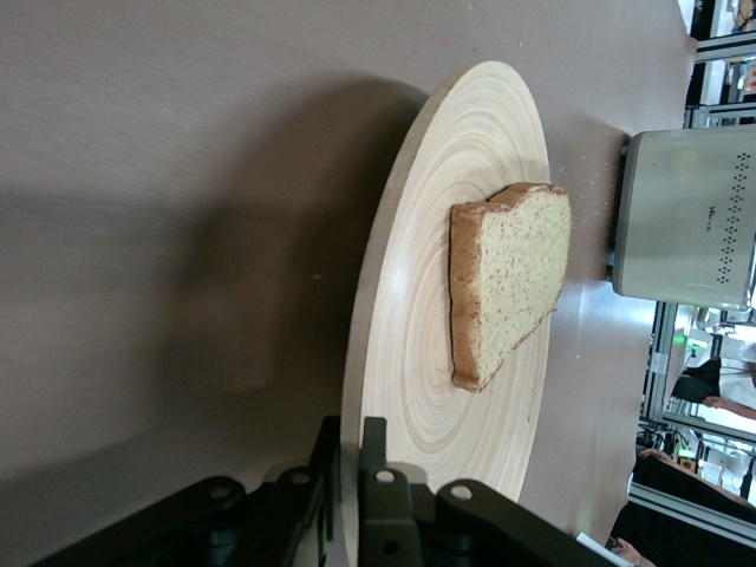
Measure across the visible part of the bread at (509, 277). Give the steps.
Real size ≈ 10.5 cm
Endpoints: (509, 186), (509, 356)
Size in pixels = 356 - 186 = 170 px
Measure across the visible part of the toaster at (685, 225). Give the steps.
Real size ≈ 23.5 cm
Endpoints: (681, 303), (691, 129)
Size in pixels = sqrt((691 - 681)^2 + (303 - 129)^2) = 174 px
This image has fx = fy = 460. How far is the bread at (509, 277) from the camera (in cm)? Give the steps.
Depth = focal length * real size / size in pixels = 460 * 10.5 / 170 = 28.4 cm
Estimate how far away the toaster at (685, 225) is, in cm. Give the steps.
Depth = focal length * real size / size in pixels = 460 * 23.5 / 174 = 62.1 cm
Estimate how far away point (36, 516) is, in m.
0.130
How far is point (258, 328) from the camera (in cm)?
18.2
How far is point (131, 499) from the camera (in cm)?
15.1
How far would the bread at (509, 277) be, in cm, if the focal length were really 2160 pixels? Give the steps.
Depth = focal length * real size / size in pixels = 2160 * 10.5 / 170 = 133.4 cm
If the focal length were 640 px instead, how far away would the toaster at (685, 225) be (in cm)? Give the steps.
Depth = focal length * real size / size in pixels = 640 * 23.5 / 174 = 86.4 cm
